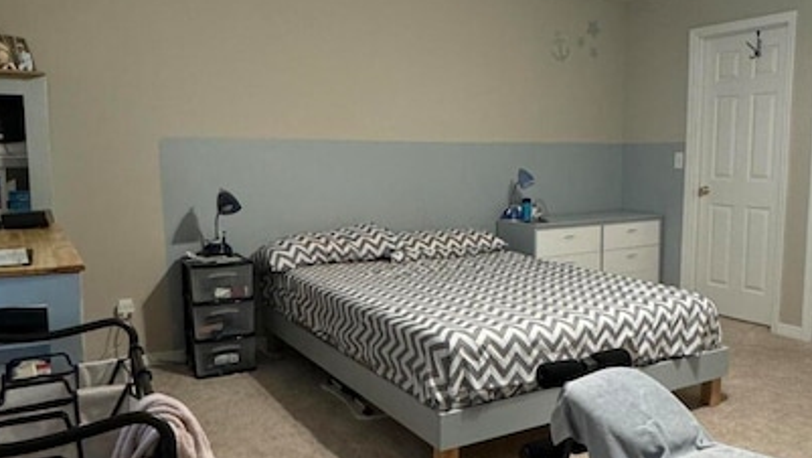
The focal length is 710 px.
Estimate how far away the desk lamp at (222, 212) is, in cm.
405.5
